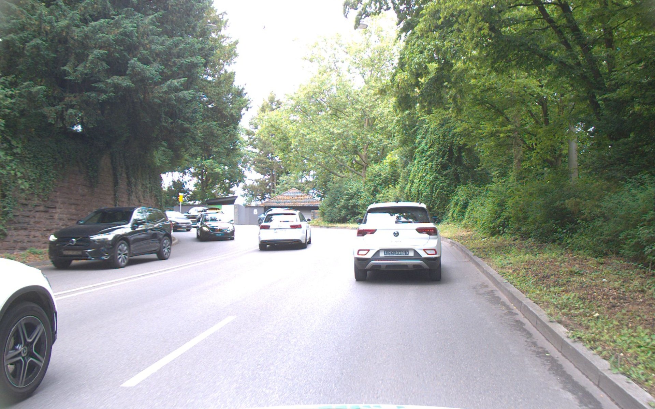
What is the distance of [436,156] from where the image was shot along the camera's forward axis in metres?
29.8

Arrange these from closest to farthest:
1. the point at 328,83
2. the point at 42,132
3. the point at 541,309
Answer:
the point at 541,309 < the point at 42,132 < the point at 328,83

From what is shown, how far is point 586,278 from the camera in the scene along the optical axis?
897 centimetres

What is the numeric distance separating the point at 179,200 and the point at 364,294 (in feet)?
166

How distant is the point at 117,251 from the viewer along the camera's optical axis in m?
14.8

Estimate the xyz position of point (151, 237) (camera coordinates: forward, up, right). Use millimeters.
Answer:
(16683, -1041, -5498)

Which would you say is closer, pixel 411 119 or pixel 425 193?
pixel 425 193

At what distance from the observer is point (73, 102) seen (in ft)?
54.5

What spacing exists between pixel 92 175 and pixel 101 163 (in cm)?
91

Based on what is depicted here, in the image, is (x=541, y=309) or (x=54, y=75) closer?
(x=541, y=309)

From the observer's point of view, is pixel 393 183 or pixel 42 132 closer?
pixel 42 132

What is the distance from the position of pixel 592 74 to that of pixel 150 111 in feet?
46.4

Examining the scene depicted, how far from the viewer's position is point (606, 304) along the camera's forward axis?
737cm

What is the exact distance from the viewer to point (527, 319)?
733cm

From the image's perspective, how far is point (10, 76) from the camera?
17643 mm

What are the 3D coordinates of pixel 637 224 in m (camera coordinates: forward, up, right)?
(9.99, -0.40, 5.53)

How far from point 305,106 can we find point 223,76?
16266 millimetres

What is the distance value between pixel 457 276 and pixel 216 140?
18.3 m

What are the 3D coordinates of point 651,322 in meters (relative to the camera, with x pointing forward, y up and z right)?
(6.15, -1.29, 3.55)

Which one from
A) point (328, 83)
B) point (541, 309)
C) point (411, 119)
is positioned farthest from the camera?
point (328, 83)

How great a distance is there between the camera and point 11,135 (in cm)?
1645

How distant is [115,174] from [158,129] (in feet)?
8.12

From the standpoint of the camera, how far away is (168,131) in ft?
71.6
